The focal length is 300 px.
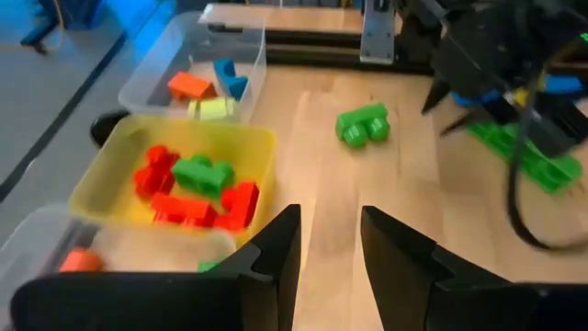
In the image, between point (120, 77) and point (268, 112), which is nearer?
point (268, 112)

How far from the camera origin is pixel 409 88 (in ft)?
1.432

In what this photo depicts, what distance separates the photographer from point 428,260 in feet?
0.216

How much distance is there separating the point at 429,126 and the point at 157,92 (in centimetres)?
38.5

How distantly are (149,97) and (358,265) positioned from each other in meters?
0.355

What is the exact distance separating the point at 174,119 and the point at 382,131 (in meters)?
0.249

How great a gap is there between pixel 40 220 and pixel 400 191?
1.184ft

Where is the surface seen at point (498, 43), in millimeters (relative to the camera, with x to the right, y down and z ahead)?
(139, -86, 203)

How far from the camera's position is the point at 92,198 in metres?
0.306

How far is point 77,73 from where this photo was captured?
6.127 feet

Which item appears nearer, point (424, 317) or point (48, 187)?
point (424, 317)

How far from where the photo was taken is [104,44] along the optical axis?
6.647ft

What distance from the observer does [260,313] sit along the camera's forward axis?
4.8 centimetres

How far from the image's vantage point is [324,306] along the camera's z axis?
0.922 ft

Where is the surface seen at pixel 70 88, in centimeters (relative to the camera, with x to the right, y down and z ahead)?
(-137.8, -48.6, 178.8)

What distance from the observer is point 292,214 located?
9.6 cm

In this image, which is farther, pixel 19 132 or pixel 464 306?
pixel 19 132
